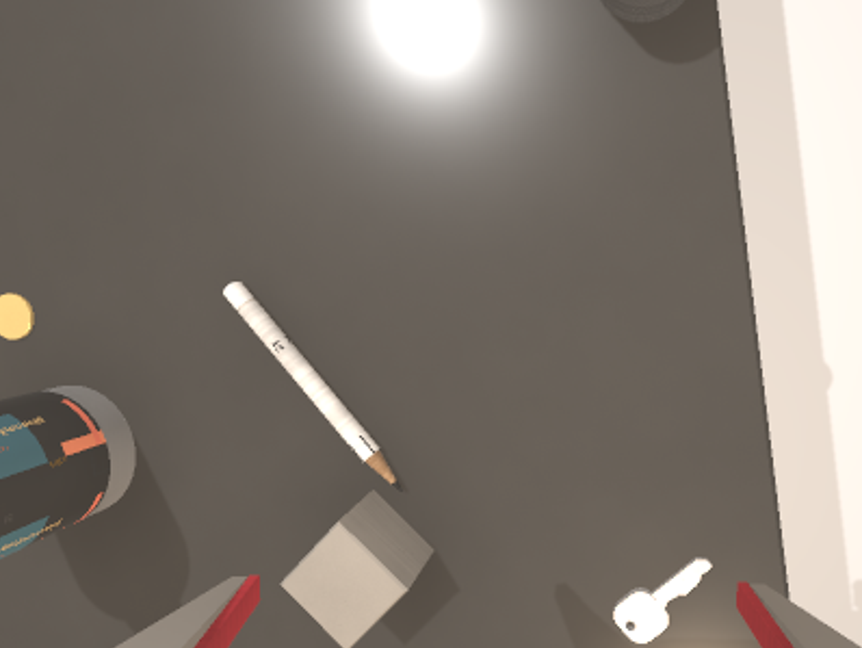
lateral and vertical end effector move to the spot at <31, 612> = 0.229 m to the left, then 0.109 m down
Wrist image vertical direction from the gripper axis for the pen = Up
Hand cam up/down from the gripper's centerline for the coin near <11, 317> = Up
